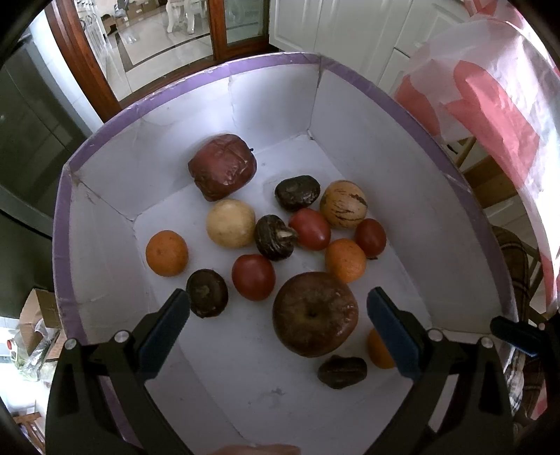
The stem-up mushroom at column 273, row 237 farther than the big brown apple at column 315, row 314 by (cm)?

3.9 centimeters

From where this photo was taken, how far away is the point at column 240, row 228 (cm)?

16.5 centimeters

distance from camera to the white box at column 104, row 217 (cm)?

13.9 centimeters

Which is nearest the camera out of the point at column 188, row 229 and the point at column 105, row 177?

the point at column 105, row 177

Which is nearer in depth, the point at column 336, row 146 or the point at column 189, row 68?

the point at column 336, row 146

